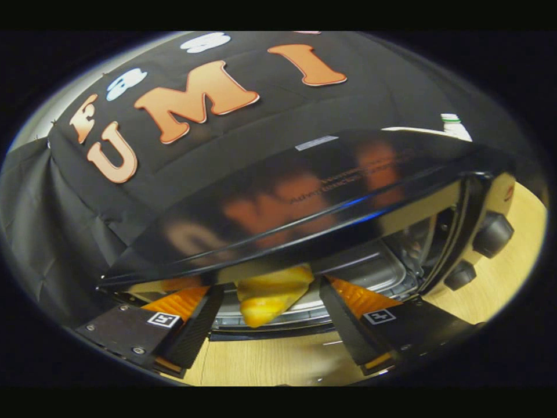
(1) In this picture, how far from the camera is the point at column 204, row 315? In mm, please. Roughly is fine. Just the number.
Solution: 97
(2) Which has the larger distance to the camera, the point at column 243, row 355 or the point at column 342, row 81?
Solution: point at column 342, row 81
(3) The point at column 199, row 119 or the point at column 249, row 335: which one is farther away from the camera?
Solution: point at column 199, row 119
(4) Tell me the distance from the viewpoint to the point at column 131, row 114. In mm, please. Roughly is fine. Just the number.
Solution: 461
